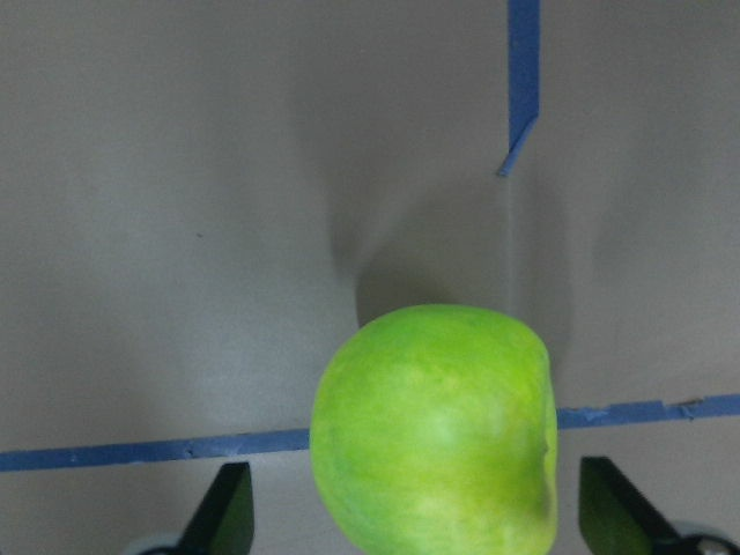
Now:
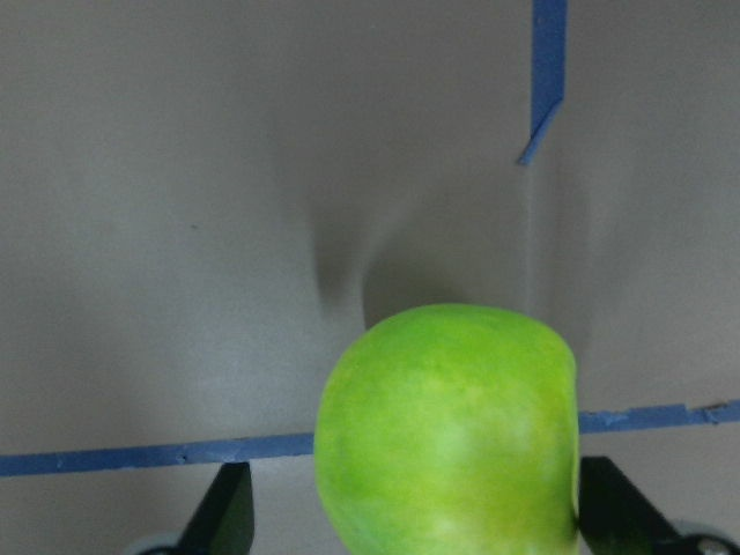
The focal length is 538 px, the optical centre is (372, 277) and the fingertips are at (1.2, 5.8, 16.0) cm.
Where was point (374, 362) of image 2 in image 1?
[362, 357]
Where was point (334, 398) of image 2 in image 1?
[327, 391]
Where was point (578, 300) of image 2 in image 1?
[558, 301]
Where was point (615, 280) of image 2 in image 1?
[592, 283]
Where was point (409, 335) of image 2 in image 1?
[394, 332]
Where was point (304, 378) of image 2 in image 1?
[303, 376]
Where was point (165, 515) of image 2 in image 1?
[171, 510]
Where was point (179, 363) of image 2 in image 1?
[186, 363]
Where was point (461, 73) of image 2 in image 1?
[444, 91]
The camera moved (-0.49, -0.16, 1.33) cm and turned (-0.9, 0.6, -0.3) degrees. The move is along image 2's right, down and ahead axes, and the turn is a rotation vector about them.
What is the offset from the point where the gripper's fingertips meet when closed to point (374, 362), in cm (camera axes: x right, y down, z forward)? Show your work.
In image 1: (362, 357)
Lens distortion: small
Without the rotation = (362, 357) rotated by (0.9, -0.6, 0.3) degrees = (356, 348)
Disparity in x = 356 - 374 = -18 px
Pixels from centre = 356 - 372 = -16 px
Depth = (focal length · move right - pixels from centre · move ahead) / disparity = (538 · (-0.49) - (-16) · 1.33) / (-18) = (-263.62 - (-21.28)) / (-18) = -242.34 / (-18) = 13.5 cm
Right of the camera = (x - centre x) · depth / focal length = (374 - 372) · 13.5 / 538 = 0.1 cm
Down from the camera = (y - centre y) · depth / focal length = (362 - 277) · 13.5 / 538 = 2.1 cm
Offset = (right, down, depth) - fingertips = (0.1, 2.1, 13.5) - (1.2, 5.8, 16.0) = (-1.1, -3.7, -2.5) cm
Between the fingers? no
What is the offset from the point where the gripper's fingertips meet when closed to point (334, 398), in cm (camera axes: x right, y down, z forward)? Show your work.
In image 1: (327, 391)
Lens distortion: small
Without the rotation = (327, 391) rotated by (0.9, -0.6, 0.3) degrees = (321, 382)
Disparity in y = 382 - 398 = -16 px
Pixels from centre = 382 - 277 = 105 px
Depth = (focal length · move down - pixels from centre · move ahead) / disparity = (538 · (-0.16) - 105 · 1.33) / (-16) = (-86.08 - 139.65) / (-16) = -225.73 / (-16) = 14.1 cm
Right of the camera = (x - centre x) · depth / focal length = (334 - 372) · 14.1 / 538 = -1.0 cm
Down from the camera = (y - centre y) · depth / focal length = (398 - 277) · 14.1 / 538 = 3.2 cm
Offset = (right, down, depth) - fingertips = (-1.0, 3.2, 14.1) - (1.2, 5.8, 16.0) = (-2.2, -2.6, -1.9) cm
Between the fingers? no
